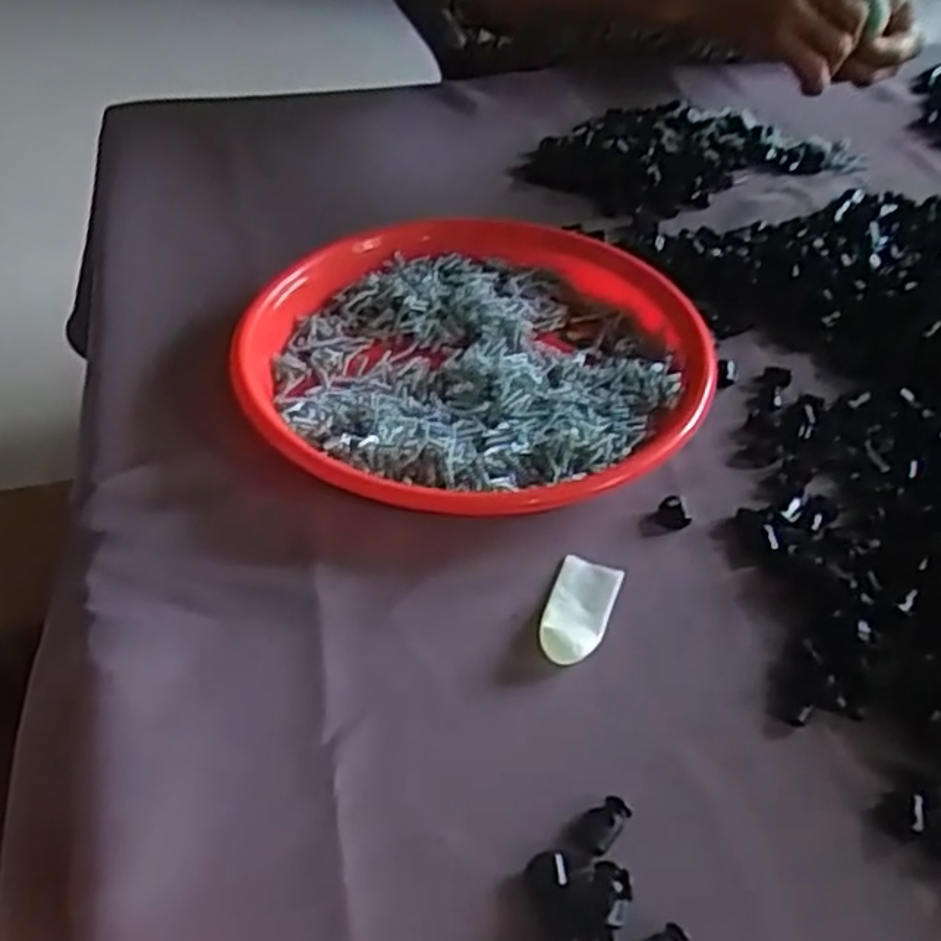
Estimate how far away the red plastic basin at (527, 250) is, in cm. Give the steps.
Edges: (228, 366), (716, 366)
Real size ≈ 25.2 cm
Apparent size = 716 - 228 = 488 px
Focal length ≈ 970 px
Depth = focal length * real size / apparent size = 970 * 25.2 / 488 = 50.1 cm
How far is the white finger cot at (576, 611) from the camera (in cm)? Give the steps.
Edges: (593, 562), (558, 666)
Real size ≈ 4.5 cm
Apparent size = sqrt((593 - 558)^2 + (666 - 562)^2) = 110 px
Depth = focal length * real size / apparent size = 970 * 4.5 / 110 = 39.7 cm
